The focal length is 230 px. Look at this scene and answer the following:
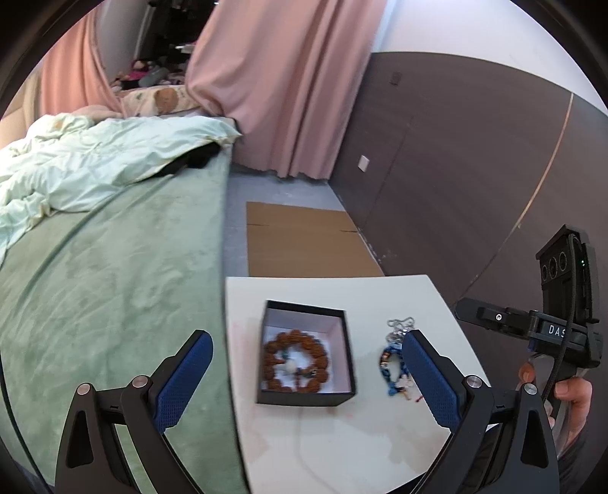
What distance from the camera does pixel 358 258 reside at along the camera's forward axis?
125.5 centimetres

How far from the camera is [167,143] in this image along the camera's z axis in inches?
22.41

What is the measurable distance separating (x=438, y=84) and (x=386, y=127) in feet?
1.488

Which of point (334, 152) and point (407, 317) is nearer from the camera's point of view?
point (407, 317)

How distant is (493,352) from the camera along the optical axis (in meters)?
0.569

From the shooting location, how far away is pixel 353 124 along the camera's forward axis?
1.483m

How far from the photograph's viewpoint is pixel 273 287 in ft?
1.247

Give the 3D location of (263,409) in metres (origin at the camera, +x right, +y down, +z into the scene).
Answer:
(-0.050, 0.172, 0.235)

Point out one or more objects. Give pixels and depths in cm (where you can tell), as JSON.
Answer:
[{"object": "black box", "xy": [346, 342], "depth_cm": 27.7}, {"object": "brown bead bracelet", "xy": [295, 359]}, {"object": "pale duvet", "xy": [95, 167]}, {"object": "dark panelled wall", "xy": [456, 171], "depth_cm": 74.9}, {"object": "silver chain", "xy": [399, 327]}, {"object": "white table", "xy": [342, 441], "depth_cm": 22.4}]

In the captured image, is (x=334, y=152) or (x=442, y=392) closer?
(x=442, y=392)

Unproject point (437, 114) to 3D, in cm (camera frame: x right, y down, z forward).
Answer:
(60.3, -68.9, 78.5)

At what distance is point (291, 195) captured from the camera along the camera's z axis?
1.603 m

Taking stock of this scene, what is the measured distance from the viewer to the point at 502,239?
1.894 ft

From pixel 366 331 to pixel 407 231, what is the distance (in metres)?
0.834

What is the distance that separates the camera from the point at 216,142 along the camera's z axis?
692 mm

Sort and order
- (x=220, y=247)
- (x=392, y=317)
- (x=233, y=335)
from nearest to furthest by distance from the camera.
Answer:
1. (x=233, y=335)
2. (x=392, y=317)
3. (x=220, y=247)

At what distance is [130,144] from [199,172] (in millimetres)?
360

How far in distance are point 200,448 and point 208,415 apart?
44 millimetres
